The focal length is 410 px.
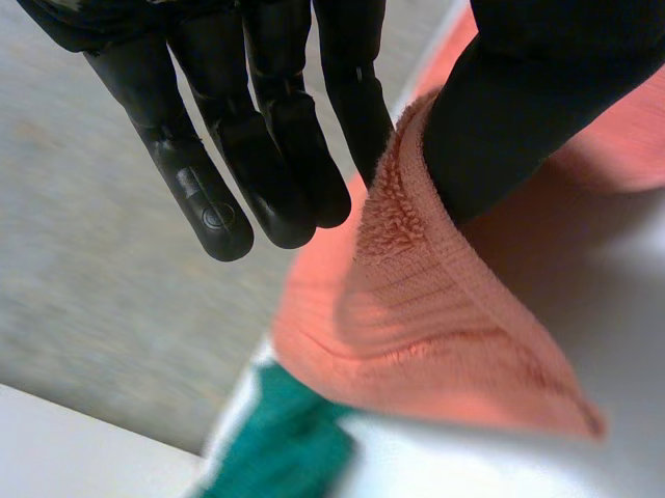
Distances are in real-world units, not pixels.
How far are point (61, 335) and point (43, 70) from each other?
356 mm

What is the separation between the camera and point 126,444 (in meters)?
0.57

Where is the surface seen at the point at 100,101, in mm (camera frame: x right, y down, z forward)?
(-312, -203, 540)

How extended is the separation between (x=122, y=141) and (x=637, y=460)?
0.61 meters

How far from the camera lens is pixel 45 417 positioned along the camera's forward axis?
537 millimetres

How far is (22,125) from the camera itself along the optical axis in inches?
20.57

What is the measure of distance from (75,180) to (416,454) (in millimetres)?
556

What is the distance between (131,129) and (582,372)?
587 millimetres

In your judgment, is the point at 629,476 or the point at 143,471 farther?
the point at 143,471

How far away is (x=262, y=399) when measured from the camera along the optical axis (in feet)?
1.03

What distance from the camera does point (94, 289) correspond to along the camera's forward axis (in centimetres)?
57.1

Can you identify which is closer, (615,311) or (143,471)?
(615,311)

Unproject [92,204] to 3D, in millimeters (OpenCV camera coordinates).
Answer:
(-330, -65, 555)

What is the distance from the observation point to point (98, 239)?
0.56 meters

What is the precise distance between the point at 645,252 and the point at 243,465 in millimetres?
246

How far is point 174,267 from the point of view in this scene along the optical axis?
59.3 centimetres

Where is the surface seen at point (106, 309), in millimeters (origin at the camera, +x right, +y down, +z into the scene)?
(-324, 82, 579)

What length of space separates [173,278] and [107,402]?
20.8cm

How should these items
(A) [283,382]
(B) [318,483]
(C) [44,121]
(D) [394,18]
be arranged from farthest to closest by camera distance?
(D) [394,18]
(C) [44,121]
(A) [283,382]
(B) [318,483]

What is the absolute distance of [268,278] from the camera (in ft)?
2.07

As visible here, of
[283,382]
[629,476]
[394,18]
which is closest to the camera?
[629,476]

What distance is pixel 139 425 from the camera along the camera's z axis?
61.2cm

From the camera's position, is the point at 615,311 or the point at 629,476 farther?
the point at 615,311
